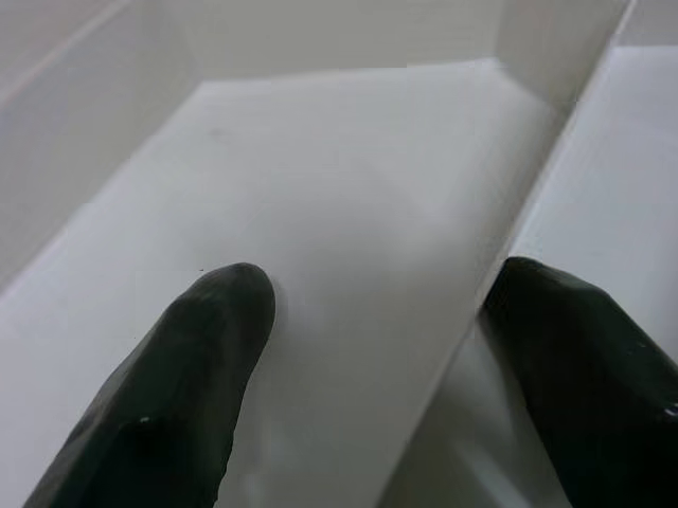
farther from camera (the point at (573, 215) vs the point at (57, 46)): the point at (57, 46)
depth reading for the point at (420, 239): 11.7 cm
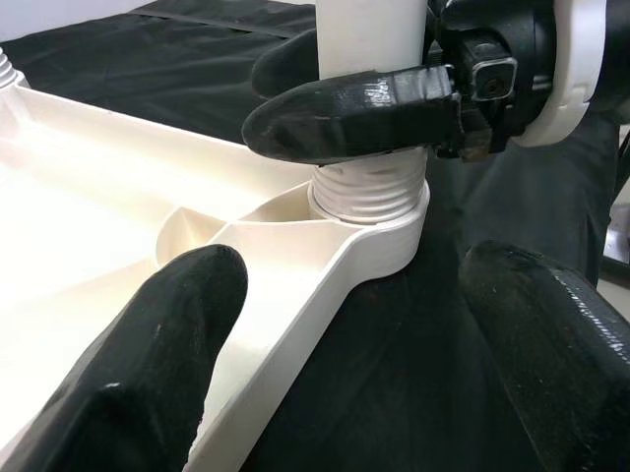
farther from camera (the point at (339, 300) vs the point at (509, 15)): the point at (339, 300)
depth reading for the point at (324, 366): 16.5 cm
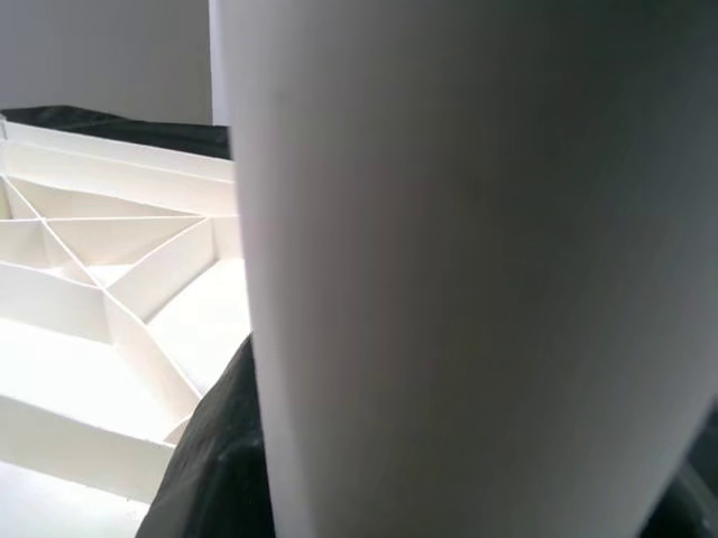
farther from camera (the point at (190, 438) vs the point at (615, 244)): the point at (190, 438)
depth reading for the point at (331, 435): 6.1 cm
